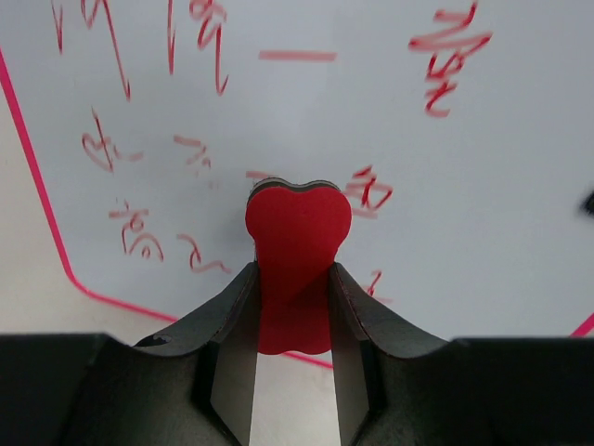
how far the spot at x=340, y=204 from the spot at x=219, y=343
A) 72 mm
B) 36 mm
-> A) 72 mm
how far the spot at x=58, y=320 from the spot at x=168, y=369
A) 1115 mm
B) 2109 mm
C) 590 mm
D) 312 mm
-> D) 312 mm
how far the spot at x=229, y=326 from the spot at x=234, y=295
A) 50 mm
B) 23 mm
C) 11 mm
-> B) 23 mm
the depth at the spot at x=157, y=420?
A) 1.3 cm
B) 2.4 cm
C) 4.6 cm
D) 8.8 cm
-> C) 4.6 cm
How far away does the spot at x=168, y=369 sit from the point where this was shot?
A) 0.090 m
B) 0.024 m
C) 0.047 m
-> C) 0.047 m
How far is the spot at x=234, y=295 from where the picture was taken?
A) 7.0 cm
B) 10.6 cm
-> B) 10.6 cm
